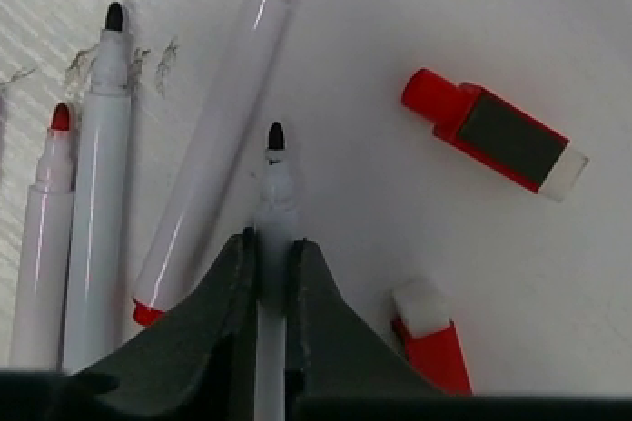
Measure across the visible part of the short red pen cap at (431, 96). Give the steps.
True size ≈ 1.2 cm
Edge pixels: (409, 83), (461, 114)
Apparent size = sqrt((461 - 409)^2 + (114 - 83)^2) = 61 px
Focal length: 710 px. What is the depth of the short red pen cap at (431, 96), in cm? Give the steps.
Distance = focal length * true size / apparent size = 710 * 1.2 / 61 = 14.0 cm
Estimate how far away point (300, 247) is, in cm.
13.7
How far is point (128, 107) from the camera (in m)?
0.139
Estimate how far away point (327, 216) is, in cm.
15.4
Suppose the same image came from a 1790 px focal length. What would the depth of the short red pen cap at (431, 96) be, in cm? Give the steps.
Distance = focal length * true size / apparent size = 1790 * 1.2 / 61 = 35.2 cm
